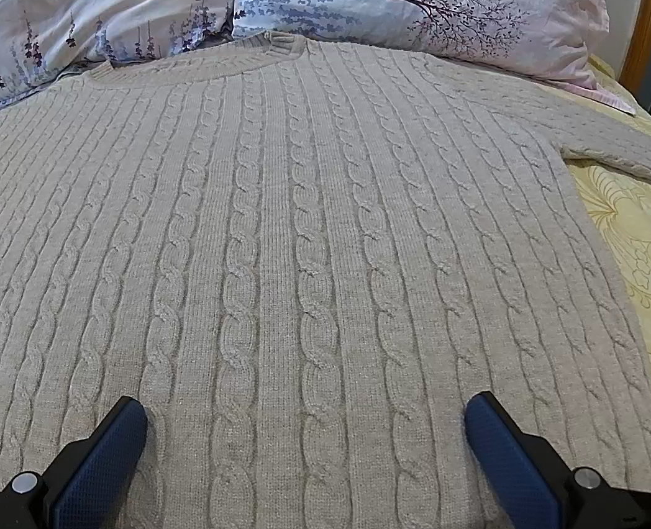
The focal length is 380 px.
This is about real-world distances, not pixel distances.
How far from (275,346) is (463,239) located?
8.9 cm

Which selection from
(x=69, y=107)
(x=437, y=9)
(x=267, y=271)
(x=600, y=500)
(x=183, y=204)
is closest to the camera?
(x=600, y=500)

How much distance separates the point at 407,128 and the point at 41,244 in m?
0.210

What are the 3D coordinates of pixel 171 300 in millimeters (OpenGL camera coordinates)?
(-55, -12, -127)

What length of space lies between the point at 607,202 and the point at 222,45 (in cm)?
36.2

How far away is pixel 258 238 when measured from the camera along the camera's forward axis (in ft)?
0.493

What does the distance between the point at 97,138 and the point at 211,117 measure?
0.081 meters

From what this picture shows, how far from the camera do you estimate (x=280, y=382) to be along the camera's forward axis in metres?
0.110

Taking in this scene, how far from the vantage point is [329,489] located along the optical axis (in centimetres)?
8.9

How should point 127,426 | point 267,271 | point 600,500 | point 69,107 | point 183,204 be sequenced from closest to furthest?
point 600,500, point 127,426, point 267,271, point 183,204, point 69,107

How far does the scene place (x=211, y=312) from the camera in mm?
124

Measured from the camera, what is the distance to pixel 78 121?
0.239m

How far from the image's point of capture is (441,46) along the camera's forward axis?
32.5 cm

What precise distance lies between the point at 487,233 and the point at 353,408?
0.322 feet

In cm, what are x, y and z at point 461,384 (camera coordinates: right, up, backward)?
(4.3, -3.7, -11.0)

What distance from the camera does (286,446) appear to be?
3.79 inches

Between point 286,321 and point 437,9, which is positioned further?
point 437,9

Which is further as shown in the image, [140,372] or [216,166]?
[216,166]

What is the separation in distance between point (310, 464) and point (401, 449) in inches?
1.02

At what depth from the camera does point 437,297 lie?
0.433ft

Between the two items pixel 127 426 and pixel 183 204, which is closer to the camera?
pixel 127 426

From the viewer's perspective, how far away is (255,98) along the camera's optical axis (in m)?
0.242

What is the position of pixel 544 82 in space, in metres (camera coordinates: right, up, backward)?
(0.247, 0.208, -0.343)
